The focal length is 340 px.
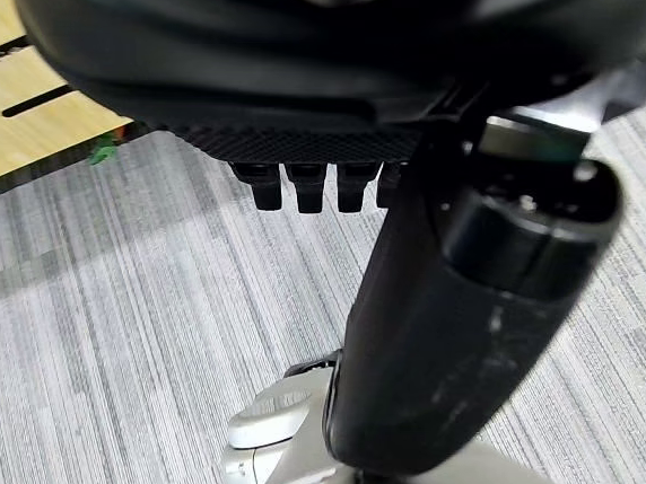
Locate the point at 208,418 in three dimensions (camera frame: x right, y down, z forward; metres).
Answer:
(-0.215, 0.331, 0.634)

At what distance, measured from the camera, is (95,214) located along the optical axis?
0.761 m

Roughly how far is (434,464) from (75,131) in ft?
2.856

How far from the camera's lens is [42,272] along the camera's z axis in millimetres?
731

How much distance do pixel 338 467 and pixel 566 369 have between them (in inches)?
26.53

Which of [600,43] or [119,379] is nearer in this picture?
[600,43]

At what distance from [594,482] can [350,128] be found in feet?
2.568

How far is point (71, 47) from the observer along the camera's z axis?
0.047 meters

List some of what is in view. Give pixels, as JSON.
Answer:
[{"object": "small green scrap", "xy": [102, 149]}]

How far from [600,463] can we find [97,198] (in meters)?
1.096

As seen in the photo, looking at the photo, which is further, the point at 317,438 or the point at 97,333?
the point at 97,333

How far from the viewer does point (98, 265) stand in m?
0.728

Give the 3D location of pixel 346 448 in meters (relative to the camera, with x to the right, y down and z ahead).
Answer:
(0.006, 0.049, 0.079)

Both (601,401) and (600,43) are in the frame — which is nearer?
(600,43)

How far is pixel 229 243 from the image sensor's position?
2.379ft

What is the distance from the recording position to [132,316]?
2.278ft

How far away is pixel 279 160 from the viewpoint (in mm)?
86

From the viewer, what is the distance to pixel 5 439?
0.649 meters
